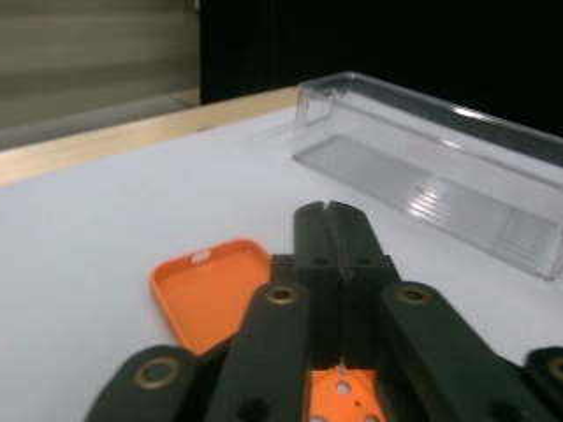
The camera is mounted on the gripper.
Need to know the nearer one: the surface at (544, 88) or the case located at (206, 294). the case located at (206, 294)
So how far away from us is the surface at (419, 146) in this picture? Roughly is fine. 30cm
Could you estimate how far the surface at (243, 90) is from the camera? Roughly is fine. 151cm
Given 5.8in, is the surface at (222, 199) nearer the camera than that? nope
